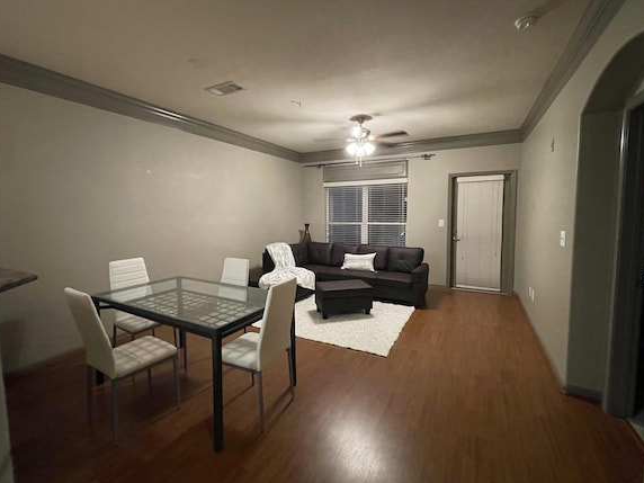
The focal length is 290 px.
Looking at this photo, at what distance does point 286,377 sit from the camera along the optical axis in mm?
2544

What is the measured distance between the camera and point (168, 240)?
375 cm

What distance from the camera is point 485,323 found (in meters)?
3.59

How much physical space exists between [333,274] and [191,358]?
7.97 feet

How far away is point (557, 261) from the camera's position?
2413 mm

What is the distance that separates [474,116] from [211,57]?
10.7 feet

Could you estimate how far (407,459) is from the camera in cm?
168

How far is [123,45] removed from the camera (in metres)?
2.21

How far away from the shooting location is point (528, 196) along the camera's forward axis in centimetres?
383

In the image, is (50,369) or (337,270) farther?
(337,270)

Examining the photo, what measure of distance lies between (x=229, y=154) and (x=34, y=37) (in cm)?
249

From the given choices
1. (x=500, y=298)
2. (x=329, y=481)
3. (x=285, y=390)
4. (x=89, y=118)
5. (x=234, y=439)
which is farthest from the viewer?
(x=500, y=298)

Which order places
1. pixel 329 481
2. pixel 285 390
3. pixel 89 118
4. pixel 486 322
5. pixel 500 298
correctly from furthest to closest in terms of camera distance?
pixel 500 298 > pixel 486 322 > pixel 89 118 > pixel 285 390 > pixel 329 481

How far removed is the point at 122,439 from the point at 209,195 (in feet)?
10.1

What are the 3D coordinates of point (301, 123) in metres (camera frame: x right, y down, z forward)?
(-0.29, -1.69, 4.07)

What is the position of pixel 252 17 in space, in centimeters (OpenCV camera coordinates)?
(-44, -145, 184)

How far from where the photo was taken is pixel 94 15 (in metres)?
1.86

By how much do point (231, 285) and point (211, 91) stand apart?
6.61 ft

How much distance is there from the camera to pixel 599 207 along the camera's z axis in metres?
1.94

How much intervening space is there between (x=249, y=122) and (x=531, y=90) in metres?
3.42

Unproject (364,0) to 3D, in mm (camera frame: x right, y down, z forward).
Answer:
(253, -1431, 1660)

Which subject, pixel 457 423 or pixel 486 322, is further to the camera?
pixel 486 322

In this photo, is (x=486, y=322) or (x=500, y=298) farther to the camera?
(x=500, y=298)
